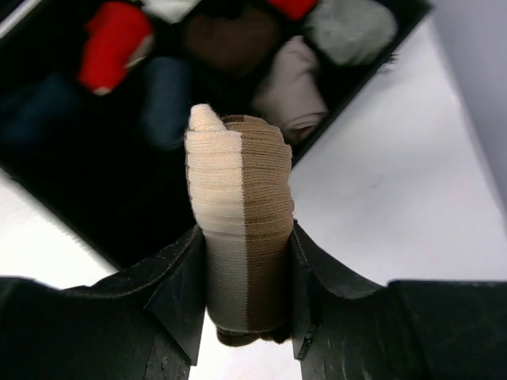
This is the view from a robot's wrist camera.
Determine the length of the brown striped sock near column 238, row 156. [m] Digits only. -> 0.089
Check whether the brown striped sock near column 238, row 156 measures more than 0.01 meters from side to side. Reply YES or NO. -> YES
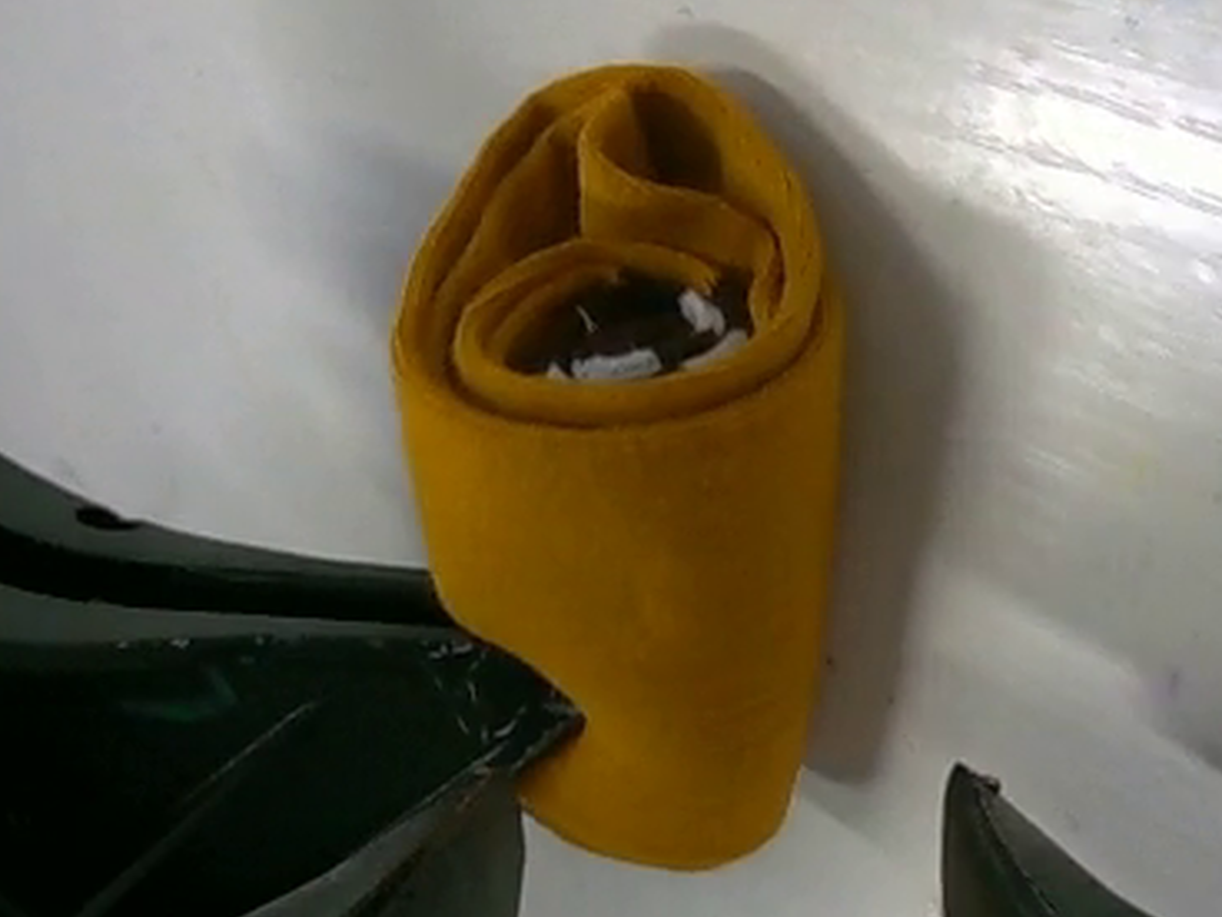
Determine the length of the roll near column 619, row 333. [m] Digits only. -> 0.107
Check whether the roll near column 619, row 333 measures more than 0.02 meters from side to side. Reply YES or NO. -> YES
